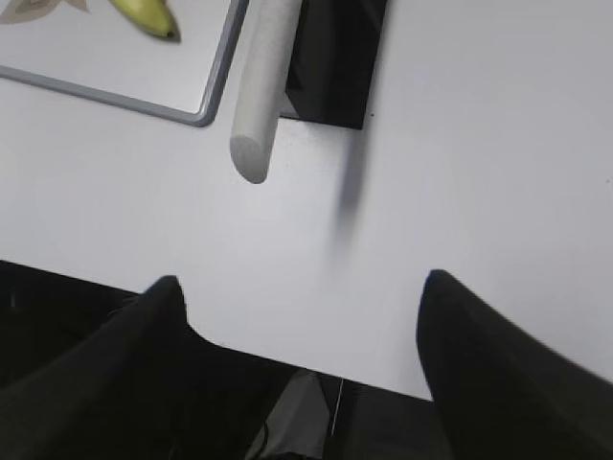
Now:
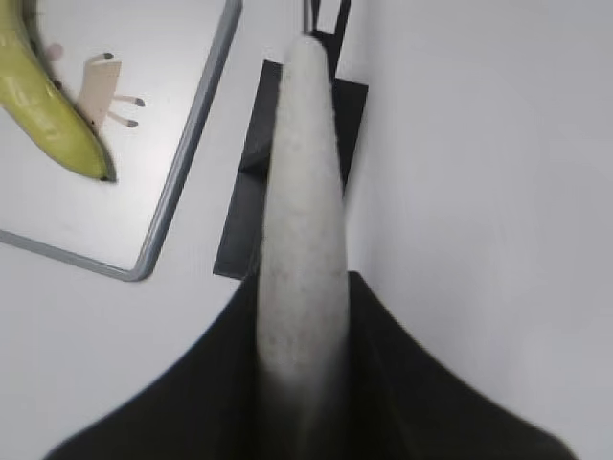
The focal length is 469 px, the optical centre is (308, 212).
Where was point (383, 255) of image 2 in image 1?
[422, 83]
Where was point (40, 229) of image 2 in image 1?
[123, 86]
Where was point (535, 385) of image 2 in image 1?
[594, 199]
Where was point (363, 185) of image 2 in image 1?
[399, 19]
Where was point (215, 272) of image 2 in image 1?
hidden
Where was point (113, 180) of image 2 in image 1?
[178, 40]
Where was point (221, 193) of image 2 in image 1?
hidden
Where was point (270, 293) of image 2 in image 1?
moved
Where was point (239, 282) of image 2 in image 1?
[288, 119]
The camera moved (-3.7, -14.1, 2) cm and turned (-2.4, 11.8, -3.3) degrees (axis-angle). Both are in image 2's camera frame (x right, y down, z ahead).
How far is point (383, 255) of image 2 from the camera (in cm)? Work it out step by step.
In image 1: (422, 83)
Lens distortion: small
With the camera's turn undone = (422, 83) rotated by (2.4, -11.8, 3.3) degrees = (332, 70)
Shift in y = 70 - 255 = -185 px
Pixels from centre = 70 - 212 = -142 px
Depth = (focal length * move down - pixels from centre * move ahead) / shift = (469 * (-14.1) - (-142) * 2) / (-185) = (-6612.9 - (-284)) / (-185) = -6328.9 / (-185) = 34.2 cm
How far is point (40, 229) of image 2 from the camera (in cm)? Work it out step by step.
In image 1: (123, 86)
Lens distortion: small
With the camera's turn undone = (123, 86) rotated by (2.4, -11.8, 3.3) degrees = (6, 34)
Shift in y = 34 - 229 = -195 px
Pixels from centre = 34 - 212 = -178 px
Depth = (focal length * move down - pixels from centre * move ahead) / shift = (469 * (-14.1) - (-178) * 2) / (-195) = (-6612.9 - (-356)) / (-195) = -6256.9 / (-195) = 32.1 cm
